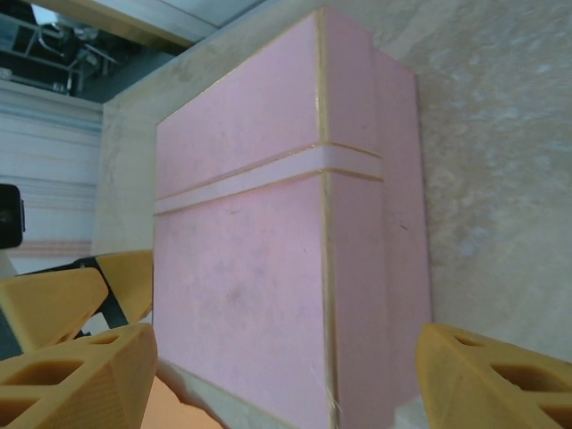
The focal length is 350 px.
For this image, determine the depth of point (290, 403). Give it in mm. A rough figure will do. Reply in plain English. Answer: Relative to the camera, point (290, 403) sits at a depth of 122 mm.
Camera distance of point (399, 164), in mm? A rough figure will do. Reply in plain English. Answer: From where the picture was taken, point (399, 164) is about 154 mm away.
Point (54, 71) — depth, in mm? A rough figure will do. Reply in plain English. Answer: Seen from the camera, point (54, 71) lies at a depth of 3355 mm.
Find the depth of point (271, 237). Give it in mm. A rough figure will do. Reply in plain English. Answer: Seen from the camera, point (271, 237) lies at a depth of 137 mm.
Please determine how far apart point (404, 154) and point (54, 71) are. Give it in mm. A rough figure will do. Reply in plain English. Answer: The straight-line distance between point (404, 154) and point (54, 71) is 4132 mm.
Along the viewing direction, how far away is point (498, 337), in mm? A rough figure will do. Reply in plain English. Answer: From the lens, point (498, 337) is about 136 mm away.
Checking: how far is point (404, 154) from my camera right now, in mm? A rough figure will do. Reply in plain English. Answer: The depth at point (404, 154) is 157 mm.
